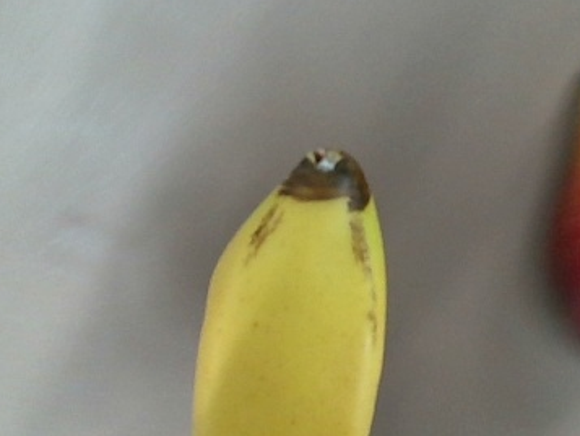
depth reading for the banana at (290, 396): 119 mm
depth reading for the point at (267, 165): 232 mm
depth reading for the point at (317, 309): 119 mm
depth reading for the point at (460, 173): 241 mm
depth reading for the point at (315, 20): 223 mm
